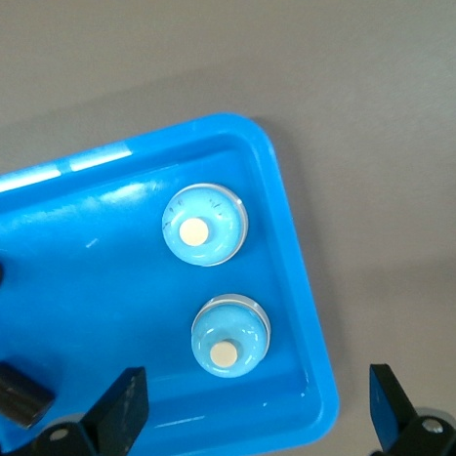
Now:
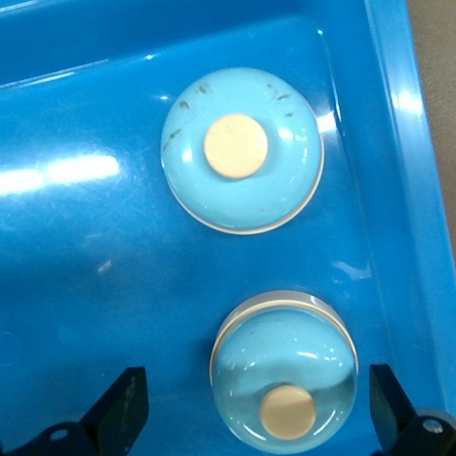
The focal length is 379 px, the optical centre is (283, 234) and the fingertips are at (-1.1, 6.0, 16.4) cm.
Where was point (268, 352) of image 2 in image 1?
[216, 325]
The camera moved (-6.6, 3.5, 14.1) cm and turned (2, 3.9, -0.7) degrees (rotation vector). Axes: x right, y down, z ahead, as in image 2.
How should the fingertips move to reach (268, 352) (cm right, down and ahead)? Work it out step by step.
In image 1: (216, 325)
Lens distortion: small
Corrected for the turn = (216, 325) rotated by (-2, -3.9, 0.7) degrees = (187, 340)
Shift in x = 187 − 268 = -81 px
Pixels from centre = 187 − 283 = -96 px
Depth = (focal length × move right − pixels from centre × move ahead) ÷ shift = (379 × (-6.6) − (-96) × 14.1) ÷ (-81) = (-2501.4 − (-1353.6)) ÷ (-81) = -1147.8 ÷ (-81) = 14.2 cm
Right of the camera = (x − centre x) × depth ÷ focal length = (268 − 283) × 14.2 ÷ 379 = -0.6 cm
Down from the camera = (y − centre y) × depth ÷ focal length = (352 − 234) × 14.2 ÷ 379 = 4.4 cm
From the fingertips = (right, down, depth) − fingertips = (-0.6, 4.4, 14.2) − (-1.1, 6.0, 16.4) = (0.5, -1.6, -2.2) cm
Would the fingertips close on that exact spot? maybe
